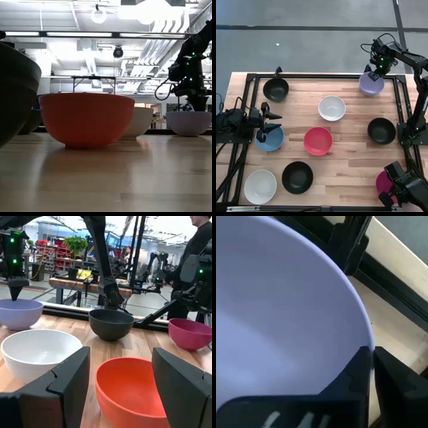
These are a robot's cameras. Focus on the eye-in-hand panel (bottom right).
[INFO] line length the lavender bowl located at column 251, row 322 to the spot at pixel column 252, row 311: 0.9 centimeters
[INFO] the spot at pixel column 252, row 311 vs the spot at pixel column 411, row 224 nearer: the spot at pixel column 252, row 311
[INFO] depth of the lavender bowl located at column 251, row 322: 14.7 centimeters
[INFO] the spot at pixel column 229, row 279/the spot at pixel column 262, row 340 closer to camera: the spot at pixel column 229, row 279
